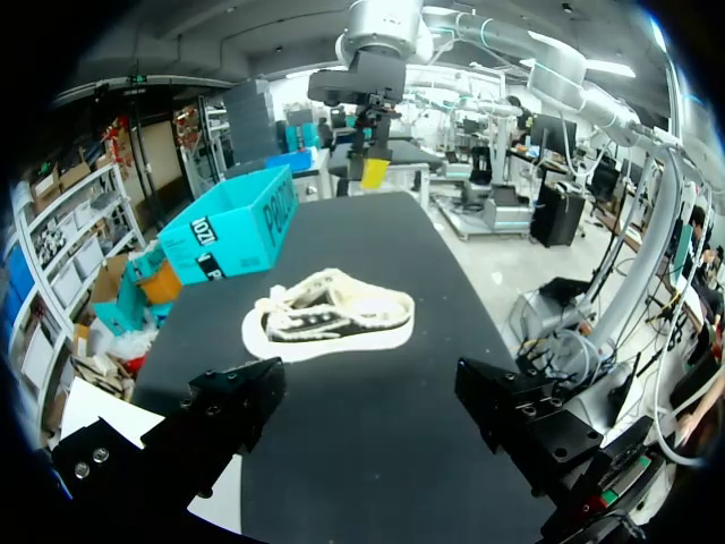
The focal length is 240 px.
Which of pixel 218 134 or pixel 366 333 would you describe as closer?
pixel 366 333

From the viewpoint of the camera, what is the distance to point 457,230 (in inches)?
76.71

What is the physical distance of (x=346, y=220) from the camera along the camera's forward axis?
0.677m

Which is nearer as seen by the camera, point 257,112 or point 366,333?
point 366,333

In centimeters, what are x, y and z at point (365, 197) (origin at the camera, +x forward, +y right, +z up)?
(81.4, -1.3, 28.5)

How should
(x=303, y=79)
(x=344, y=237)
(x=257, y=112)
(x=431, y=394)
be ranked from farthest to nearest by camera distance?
(x=303, y=79), (x=257, y=112), (x=344, y=237), (x=431, y=394)

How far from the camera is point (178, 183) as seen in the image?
244.8 cm

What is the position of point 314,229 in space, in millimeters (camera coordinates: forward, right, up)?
(646, -152, 137)

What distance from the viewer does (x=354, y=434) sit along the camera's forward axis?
0.795 ft

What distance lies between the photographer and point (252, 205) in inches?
16.51

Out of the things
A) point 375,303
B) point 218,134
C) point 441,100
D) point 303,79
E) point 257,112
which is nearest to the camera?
point 375,303

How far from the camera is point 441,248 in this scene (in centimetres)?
53.1

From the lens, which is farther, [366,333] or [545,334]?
[545,334]

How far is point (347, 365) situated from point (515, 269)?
1.680 m

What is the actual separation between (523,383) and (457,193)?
2.949 meters

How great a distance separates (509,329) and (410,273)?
0.925m

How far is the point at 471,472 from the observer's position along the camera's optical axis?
0.187 meters

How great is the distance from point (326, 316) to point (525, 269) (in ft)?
5.787

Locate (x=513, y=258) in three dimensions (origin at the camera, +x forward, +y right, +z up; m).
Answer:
(1.654, 1.146, 0.156)

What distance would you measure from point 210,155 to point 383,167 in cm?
366.4

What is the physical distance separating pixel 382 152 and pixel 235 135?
1.812m

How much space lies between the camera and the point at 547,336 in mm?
840

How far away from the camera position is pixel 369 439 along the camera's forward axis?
23.7 cm
